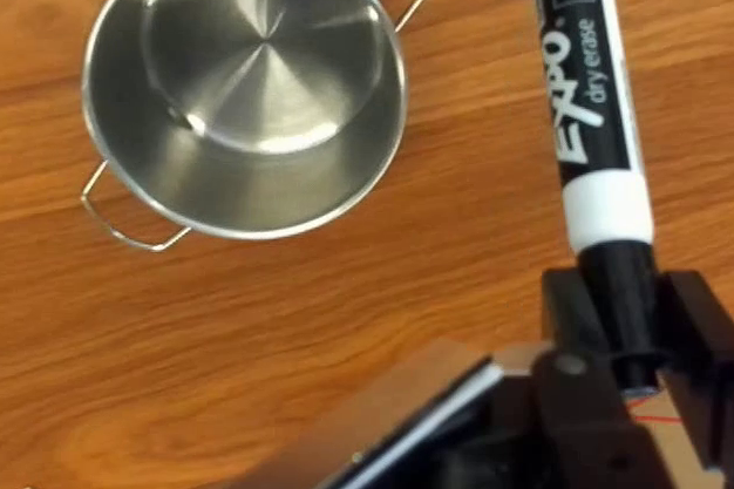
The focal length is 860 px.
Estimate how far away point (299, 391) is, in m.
0.39
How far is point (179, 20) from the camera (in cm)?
30.5
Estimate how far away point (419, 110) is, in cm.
33.6
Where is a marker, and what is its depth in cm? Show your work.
Location: (607, 203)
Edges: (552, 136), (634, 123)
Size in the image = sqrt((634 - 552)^2 + (136 - 123)^2) = 83 px
Physical size ≈ 1.6 cm
Distance = focal length * physical size / size in the image = 860 * 1.6 / 83 = 16.6 cm
